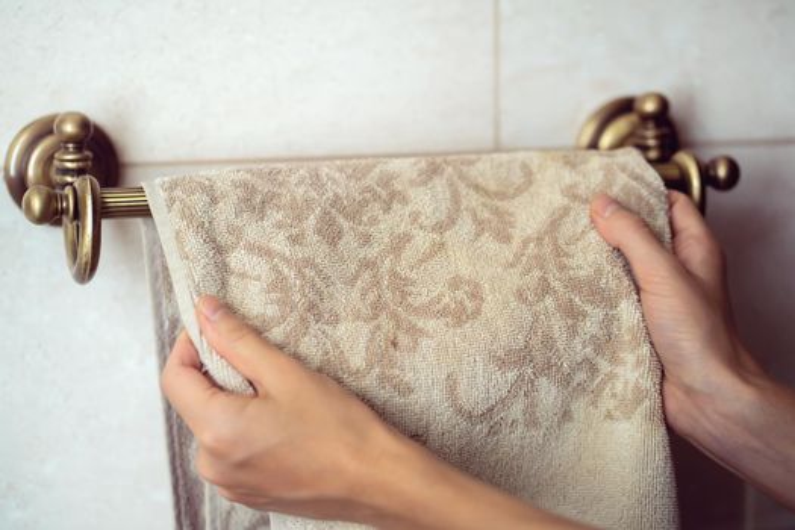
Tell me how far it is between the brass wall bracket seen at (x=657, y=144) and the brass towel bar seen at (x=90, y=171).

It's about 33.9 cm.

Where along the depth axis is the brass wall bracket seen at (x=657, y=144), counting from the camera?

Roughly 70.5 cm.

The brass towel bar seen at (x=90, y=171): more than 40 cm from the lens or not?

Yes.

